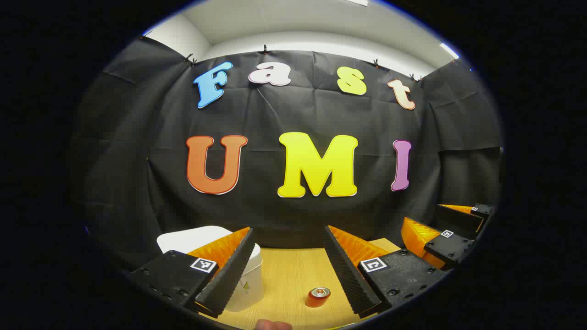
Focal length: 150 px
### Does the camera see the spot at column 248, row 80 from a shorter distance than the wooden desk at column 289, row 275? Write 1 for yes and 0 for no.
0

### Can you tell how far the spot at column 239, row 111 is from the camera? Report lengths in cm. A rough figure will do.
61 cm

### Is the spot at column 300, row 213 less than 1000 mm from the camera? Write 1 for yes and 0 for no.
1

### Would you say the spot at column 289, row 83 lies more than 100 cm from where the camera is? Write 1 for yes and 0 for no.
0

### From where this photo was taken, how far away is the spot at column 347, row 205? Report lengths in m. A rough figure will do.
0.60 m

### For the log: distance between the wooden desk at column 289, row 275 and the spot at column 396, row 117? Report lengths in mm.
1025 mm

